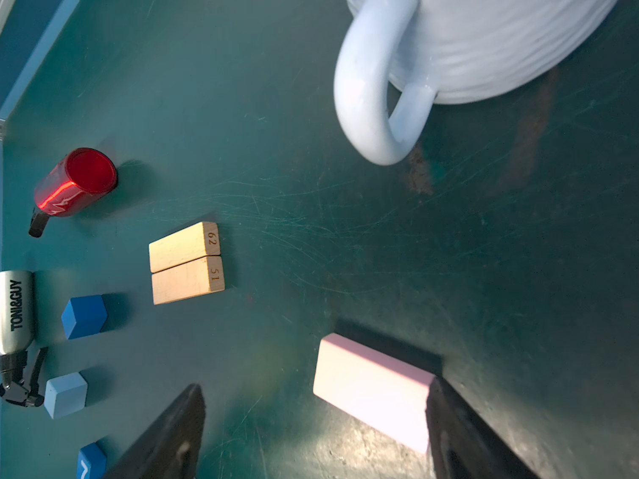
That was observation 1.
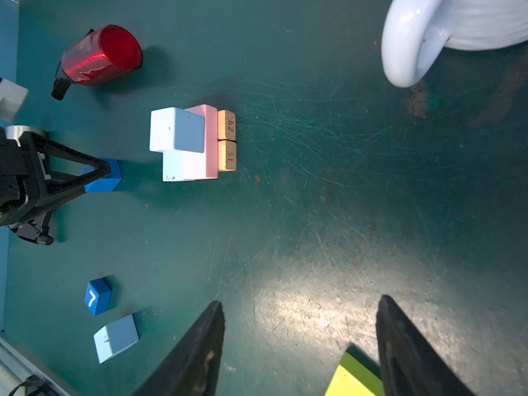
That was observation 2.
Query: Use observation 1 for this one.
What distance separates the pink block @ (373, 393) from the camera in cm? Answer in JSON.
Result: {"result_cm": 14.0}
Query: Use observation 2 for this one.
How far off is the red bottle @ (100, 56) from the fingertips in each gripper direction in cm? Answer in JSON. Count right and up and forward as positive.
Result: {"right_cm": -21.5, "up_cm": 7.4, "forward_cm": 24.2}
